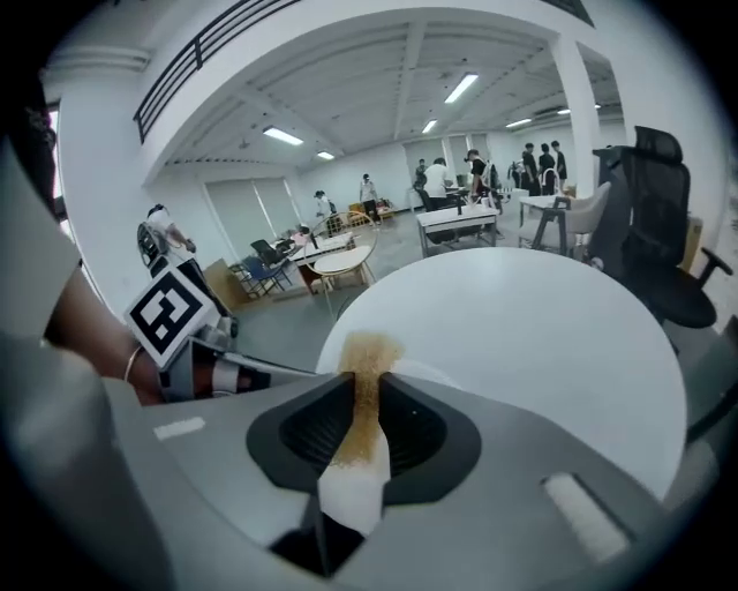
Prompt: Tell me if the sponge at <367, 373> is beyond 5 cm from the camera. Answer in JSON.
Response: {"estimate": true}

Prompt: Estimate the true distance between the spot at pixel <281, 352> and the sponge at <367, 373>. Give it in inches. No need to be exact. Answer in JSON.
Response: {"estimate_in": 65}

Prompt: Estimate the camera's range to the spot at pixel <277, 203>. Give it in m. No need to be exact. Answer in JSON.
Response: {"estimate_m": 4.36}

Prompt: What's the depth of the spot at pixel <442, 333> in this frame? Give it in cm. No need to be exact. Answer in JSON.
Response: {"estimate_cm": 22}

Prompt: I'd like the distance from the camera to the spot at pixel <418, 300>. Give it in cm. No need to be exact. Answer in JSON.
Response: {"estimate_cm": 29}

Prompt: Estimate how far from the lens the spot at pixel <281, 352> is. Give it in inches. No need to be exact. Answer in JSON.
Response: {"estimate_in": 57}

